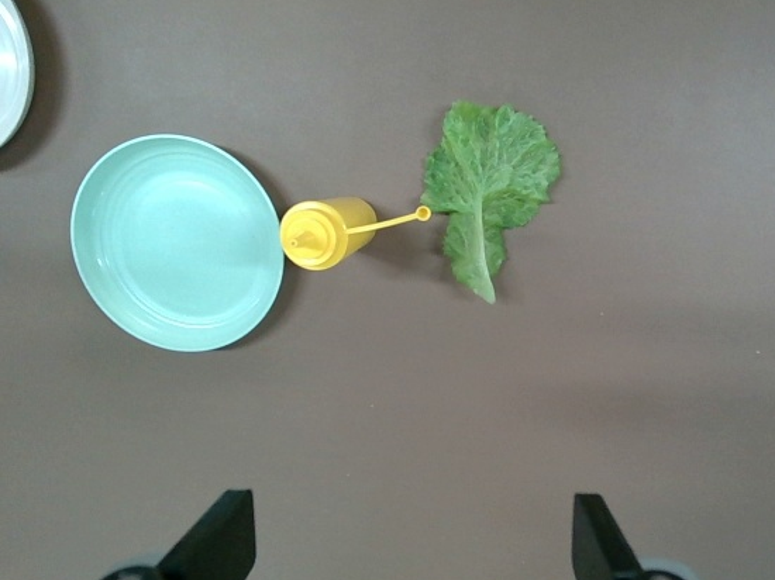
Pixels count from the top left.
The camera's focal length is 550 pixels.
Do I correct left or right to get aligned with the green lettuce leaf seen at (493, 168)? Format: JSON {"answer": "right"}
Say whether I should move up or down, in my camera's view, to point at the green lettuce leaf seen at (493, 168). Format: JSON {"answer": "up"}
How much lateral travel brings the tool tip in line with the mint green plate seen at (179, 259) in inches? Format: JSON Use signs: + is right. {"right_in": -9.7}
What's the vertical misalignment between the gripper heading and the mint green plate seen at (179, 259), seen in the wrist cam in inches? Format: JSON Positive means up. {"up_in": 2.5}
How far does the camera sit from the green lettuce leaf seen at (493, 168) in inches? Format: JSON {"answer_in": 18.7}
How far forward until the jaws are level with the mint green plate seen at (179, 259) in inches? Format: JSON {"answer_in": 14.4}
